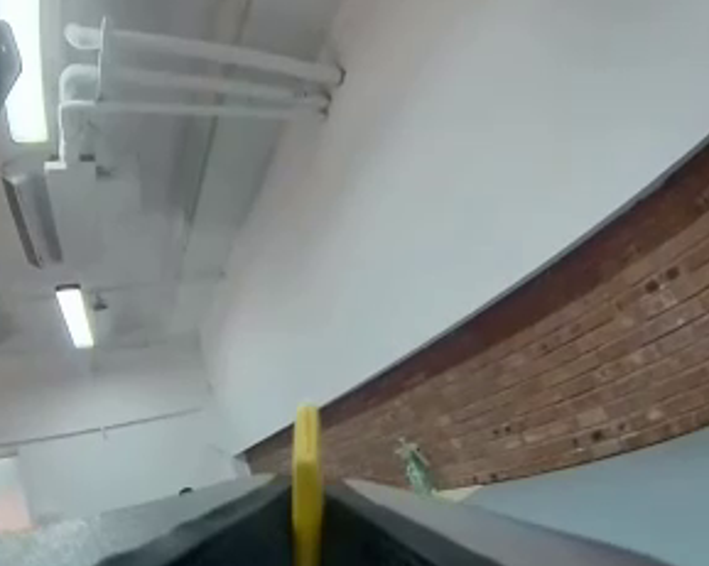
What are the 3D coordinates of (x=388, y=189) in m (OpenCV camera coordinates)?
(0.152, -0.403, 1.601)

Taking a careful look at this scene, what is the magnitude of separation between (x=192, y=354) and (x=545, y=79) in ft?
14.254

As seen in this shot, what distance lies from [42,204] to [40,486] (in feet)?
10.777

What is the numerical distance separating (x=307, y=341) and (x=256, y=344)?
844 mm

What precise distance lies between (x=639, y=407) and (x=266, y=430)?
2.673 m

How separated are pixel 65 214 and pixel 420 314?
1.935 metres

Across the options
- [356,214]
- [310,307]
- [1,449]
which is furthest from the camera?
[1,449]

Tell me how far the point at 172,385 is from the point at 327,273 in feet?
9.869

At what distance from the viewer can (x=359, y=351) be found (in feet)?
6.123

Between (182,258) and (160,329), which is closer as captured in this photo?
(182,258)

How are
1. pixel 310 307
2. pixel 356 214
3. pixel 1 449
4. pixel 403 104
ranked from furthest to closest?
1. pixel 1 449
2. pixel 310 307
3. pixel 356 214
4. pixel 403 104

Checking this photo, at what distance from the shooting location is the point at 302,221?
2.185m

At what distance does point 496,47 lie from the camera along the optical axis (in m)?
1.122

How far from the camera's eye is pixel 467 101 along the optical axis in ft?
4.082

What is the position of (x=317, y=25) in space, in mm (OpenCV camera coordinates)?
(-168, -1387, 1788)

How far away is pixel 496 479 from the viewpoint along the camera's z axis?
140.7 cm

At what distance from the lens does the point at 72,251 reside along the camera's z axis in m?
1.920

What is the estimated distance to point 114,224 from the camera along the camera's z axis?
191.6 centimetres

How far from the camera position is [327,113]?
189.5 cm

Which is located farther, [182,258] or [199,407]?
[199,407]

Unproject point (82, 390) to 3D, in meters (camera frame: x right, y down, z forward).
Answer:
(-3.021, 1.199, 3.416)

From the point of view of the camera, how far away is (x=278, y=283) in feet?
8.255

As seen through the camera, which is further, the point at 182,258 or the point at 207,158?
the point at 182,258
